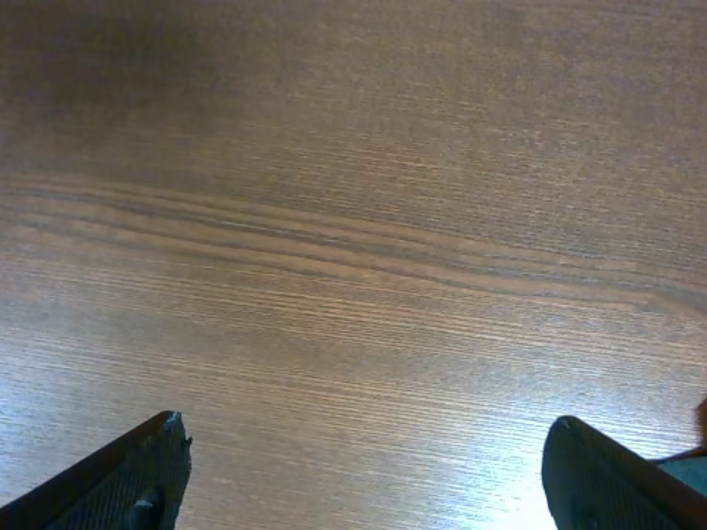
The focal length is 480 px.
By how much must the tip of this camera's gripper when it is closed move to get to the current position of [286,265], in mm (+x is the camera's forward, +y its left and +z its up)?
(196, 42, 34)

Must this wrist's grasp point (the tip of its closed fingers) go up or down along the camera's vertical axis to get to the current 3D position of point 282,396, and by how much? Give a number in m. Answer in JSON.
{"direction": "down", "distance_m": 0.045}

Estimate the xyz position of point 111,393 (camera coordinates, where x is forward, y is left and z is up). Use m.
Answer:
(0.297, 0.149, -0.079)

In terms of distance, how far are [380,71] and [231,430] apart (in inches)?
9.29

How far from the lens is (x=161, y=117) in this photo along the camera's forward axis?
0.971 feet

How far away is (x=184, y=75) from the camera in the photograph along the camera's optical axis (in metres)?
0.295

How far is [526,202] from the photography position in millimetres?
281

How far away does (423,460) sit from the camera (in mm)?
285

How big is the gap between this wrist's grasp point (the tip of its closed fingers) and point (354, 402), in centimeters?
19.8

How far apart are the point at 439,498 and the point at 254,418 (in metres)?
0.121

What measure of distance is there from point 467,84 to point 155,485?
0.886 feet

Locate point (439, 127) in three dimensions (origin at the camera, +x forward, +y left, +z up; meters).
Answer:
(0.285, -0.052, 0.083)

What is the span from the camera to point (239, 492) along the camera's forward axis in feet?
0.957

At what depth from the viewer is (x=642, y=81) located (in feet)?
0.912

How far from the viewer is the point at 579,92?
28.0 centimetres

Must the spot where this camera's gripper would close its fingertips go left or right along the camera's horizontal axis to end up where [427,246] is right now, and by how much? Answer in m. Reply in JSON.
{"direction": "right", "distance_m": 0.042}

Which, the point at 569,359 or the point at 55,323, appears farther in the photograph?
the point at 55,323

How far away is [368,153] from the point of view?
0.288 meters

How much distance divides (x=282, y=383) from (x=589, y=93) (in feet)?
0.833

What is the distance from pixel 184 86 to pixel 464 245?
19.7 centimetres

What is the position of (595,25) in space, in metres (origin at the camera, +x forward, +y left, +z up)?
(0.280, -0.146, 0.144)

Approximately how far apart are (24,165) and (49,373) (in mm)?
131

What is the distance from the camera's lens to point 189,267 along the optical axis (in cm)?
29.4
